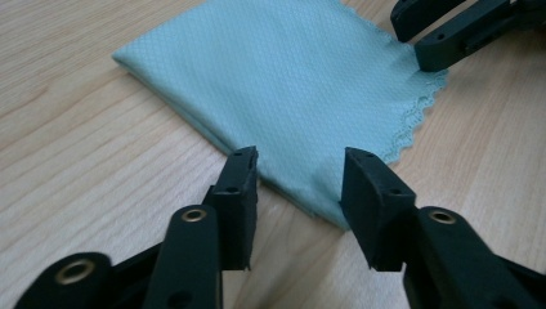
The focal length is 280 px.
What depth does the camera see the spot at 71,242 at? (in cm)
9.6 centimetres
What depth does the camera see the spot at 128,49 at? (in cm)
13.0 centimetres
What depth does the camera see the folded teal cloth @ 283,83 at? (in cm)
14.1 centimetres
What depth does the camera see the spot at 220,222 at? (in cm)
7.1 centimetres
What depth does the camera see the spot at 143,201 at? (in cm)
10.6 centimetres
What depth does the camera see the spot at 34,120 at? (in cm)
11.8 centimetres
